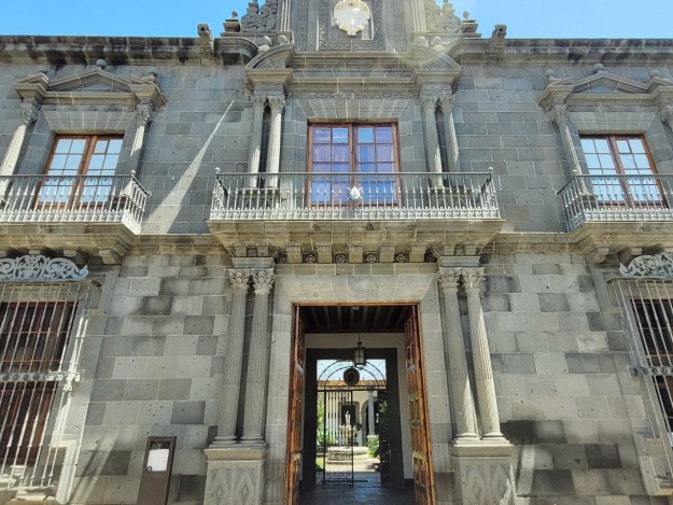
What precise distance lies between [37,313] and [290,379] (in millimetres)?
4323

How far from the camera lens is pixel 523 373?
6.83 metres

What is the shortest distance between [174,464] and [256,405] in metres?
1.45

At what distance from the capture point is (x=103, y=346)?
7.08 m

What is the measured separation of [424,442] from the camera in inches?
272

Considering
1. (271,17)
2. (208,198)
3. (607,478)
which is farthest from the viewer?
(271,17)

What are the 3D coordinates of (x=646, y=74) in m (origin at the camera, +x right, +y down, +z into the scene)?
(6.85, -3.95, 9.11)

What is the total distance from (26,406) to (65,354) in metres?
0.99

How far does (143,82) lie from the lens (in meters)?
8.74

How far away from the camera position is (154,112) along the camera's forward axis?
8.86 m

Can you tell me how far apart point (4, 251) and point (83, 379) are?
8.40ft

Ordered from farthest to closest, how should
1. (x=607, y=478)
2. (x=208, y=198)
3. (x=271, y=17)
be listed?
(x=271, y=17), (x=208, y=198), (x=607, y=478)

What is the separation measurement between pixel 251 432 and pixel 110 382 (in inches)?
94.0

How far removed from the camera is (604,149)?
337 inches

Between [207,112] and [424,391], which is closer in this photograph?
[424,391]

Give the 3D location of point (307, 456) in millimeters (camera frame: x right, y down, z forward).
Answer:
(-675, 4904, 10960)

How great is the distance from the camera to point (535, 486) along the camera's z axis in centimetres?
638

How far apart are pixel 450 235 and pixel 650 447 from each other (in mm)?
4207

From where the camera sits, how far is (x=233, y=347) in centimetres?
673

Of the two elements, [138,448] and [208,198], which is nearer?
[138,448]

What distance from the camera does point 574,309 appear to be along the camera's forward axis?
7.13m

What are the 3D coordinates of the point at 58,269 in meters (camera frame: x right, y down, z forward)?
(-4.47, 0.24, 7.23)

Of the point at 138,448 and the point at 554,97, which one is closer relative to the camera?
the point at 138,448
